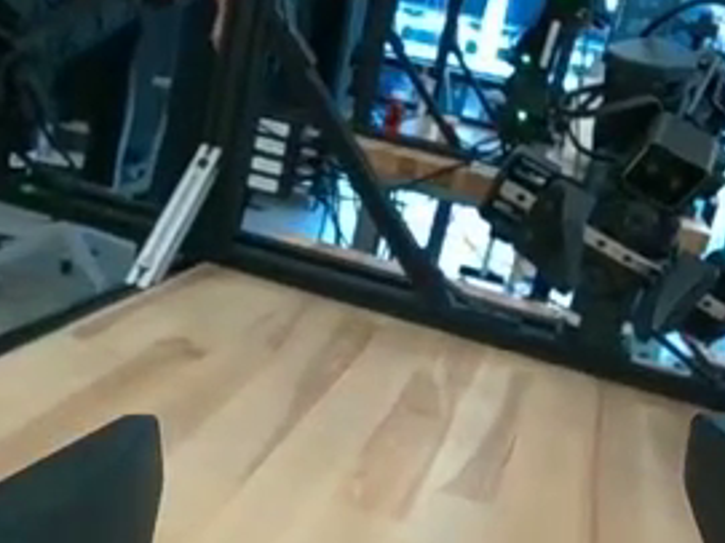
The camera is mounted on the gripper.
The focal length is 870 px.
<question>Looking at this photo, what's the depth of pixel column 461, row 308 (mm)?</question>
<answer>760</answer>
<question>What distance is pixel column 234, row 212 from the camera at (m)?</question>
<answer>0.795</answer>
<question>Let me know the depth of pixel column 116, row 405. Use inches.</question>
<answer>20.0</answer>
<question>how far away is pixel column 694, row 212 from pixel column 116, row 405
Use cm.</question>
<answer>39.4</answer>
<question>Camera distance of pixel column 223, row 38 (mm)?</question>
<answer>766</answer>
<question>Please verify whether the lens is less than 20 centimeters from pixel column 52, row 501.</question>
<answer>Yep</answer>
